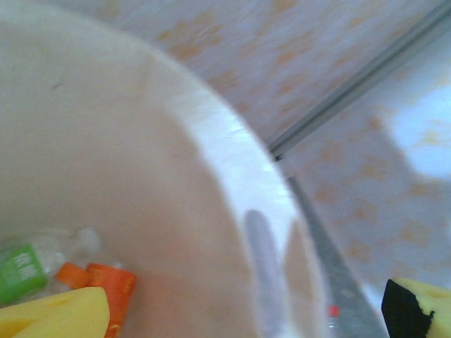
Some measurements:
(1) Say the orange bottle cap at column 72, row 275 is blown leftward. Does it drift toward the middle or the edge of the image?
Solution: the edge
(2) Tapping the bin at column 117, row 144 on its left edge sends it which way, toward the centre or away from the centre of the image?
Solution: toward the centre
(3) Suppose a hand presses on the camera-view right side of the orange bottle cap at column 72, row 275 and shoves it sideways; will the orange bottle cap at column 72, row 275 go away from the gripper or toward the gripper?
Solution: away from the gripper
